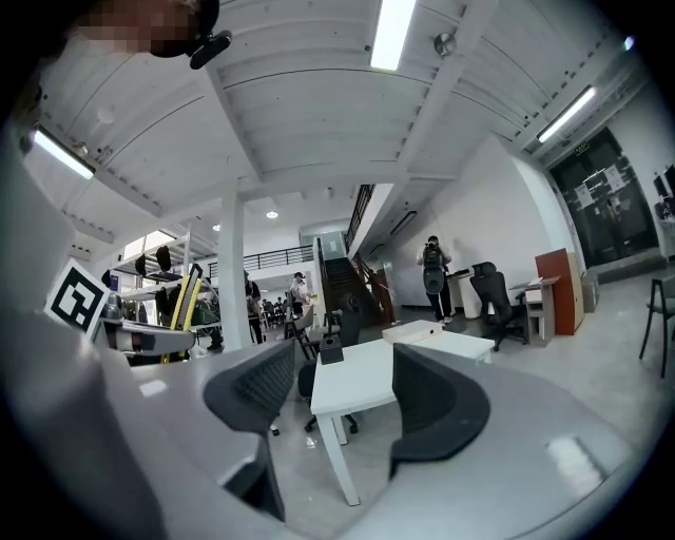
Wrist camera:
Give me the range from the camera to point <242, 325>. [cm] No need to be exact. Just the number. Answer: 150
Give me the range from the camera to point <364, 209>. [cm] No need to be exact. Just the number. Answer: 417
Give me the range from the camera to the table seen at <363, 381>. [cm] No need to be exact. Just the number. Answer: 53
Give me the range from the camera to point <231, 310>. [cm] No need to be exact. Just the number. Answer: 144
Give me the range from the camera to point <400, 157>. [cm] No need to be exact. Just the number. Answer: 193
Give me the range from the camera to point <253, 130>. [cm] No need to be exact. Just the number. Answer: 123
